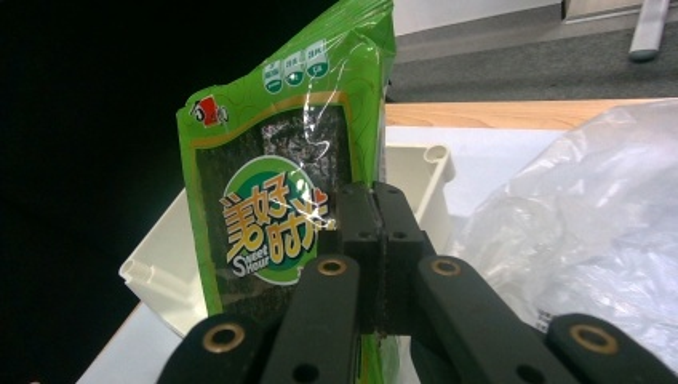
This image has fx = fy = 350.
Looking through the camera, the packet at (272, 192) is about 133 mm away.
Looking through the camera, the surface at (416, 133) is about 419 mm away.
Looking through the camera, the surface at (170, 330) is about 382 mm away.
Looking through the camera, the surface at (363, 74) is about 113 mm away.
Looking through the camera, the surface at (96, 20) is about 890 mm away.
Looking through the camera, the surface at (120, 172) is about 1040 mm away.
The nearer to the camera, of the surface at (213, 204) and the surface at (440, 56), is the surface at (213, 204).
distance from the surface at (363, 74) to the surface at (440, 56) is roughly 1693 mm
